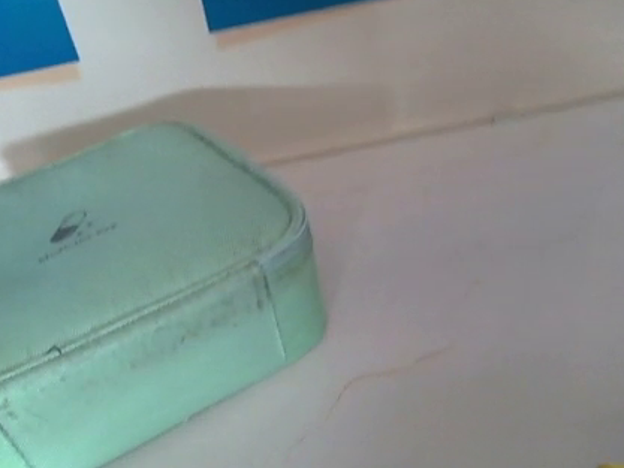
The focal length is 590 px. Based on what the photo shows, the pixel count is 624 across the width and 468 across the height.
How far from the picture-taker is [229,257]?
1.069 ft

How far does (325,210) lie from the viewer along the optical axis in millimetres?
517

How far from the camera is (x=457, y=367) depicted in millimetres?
354

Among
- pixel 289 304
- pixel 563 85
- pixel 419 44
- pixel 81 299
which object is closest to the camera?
pixel 81 299

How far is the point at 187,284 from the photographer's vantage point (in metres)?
0.314

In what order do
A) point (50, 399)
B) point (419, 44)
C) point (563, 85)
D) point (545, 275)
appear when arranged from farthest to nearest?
point (563, 85) → point (419, 44) → point (545, 275) → point (50, 399)

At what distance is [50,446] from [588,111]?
55.9 cm

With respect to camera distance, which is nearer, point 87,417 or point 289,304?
point 87,417

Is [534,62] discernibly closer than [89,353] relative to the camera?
No

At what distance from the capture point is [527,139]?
569 mm

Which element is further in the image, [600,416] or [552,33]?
[552,33]

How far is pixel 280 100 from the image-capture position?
602mm

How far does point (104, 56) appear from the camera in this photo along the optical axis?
550mm

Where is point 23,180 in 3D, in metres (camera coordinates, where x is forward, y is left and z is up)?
(0.440, 0.221, 0.041)

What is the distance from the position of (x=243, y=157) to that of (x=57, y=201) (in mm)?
135

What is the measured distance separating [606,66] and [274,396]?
1.682ft

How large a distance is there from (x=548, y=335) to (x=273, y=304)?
17.1cm

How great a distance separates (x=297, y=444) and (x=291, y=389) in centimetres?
4.1

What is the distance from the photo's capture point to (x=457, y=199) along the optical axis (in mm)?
503

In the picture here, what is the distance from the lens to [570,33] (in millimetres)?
613

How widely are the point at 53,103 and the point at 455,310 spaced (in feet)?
1.394

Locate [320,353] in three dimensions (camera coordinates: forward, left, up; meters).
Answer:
(0.377, -0.005, -0.078)

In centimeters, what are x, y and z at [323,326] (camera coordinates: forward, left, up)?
(38.7, -0.8, -6.2)
